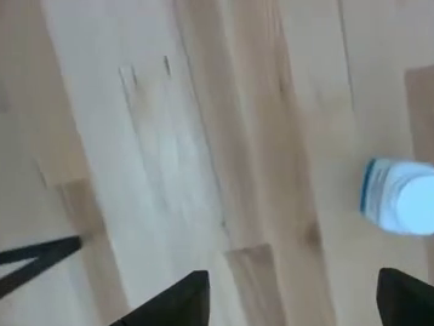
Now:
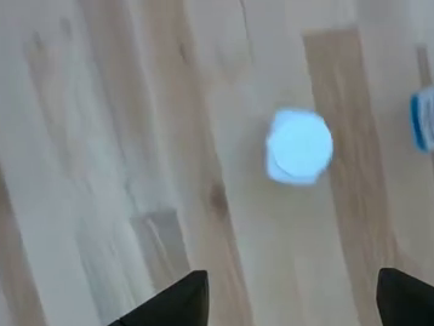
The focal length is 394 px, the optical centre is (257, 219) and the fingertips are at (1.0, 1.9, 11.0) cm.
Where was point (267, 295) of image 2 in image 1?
[355, 325]
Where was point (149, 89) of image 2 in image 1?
[247, 128]
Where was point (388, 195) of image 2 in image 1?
out of view
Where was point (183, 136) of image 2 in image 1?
[280, 175]
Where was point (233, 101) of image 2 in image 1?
[331, 140]
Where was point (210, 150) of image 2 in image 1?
[306, 189]
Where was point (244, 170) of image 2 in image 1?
[339, 207]
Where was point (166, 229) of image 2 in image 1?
[260, 263]
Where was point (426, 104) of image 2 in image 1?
out of view
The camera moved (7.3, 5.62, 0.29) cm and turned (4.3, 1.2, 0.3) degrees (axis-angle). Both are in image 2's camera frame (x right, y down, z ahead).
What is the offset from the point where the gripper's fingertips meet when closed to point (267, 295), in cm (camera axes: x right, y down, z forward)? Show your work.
Match in image 1: (355, 325)
Lens distortion: small
With the camera's turn undone = (355, 325) rotated by (-4.3, -1.2, -0.3) degrees = (349, 356)
Parallax in x = 349 - 267 = 82 px
Pixels from centre = 349 - 257 = 92 px
Depth = (focal length * move right - pixels from centre * move ahead) / parallax = (394 * 7.3 - 92 * 0.29) / 82 = (2876.2 - 26.68) / 82 = 2849.52 / 82 = 34.8 cm
Right of the camera = (x - centre x) * depth / focal length = (267 - 257) * 34.8 / 394 = 0.9 cm
Down from the camera = (y - centre y) * depth / focal length = (295 - 219) * 34.8 / 394 = 6.7 cm
Offset = (right, down, depth) - fingertips = (0.9, 6.7, 34.8) - (1.0, 1.9, 11.0) = (-0.1, 4.8, 23.8) cm
Would the fingertips close on that exact spot? no
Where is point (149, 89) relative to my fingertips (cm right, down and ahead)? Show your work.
Match in image 1: (247, 128)
Lens distortion: small
With the camera's turn undone = (247, 128) rotated by (-4.3, -1.2, -0.3) degrees = (239, 159)
Parallax in x = 239 - 149 = 90 px
Pixels from centre = 239 - 257 = -18 px
Depth = (focal length * move right - pixels from centre * move ahead) / parallax = (394 * 7.3 - (-18) * 0.29) / 90 = (2876.2 - (-5.22)) / 90 = 2881.42 / 90 = 32.0 cm
Right of the camera = (x - centre x) * depth / focal length = (149 - 257) * 32.0 / 394 = -8.8 cm
Down from the camera = (y - centre y) * depth / focal length = (89 - 219) * 32.0 / 394 = -10.6 cm
Offset = (right, down, depth) - fingertips = (-8.8, -10.6, 32.0) - (1.0, 1.9, 11.0) = (-9.8, -12.5, 21.0) cm
Would the fingertips close on that exact spot? no
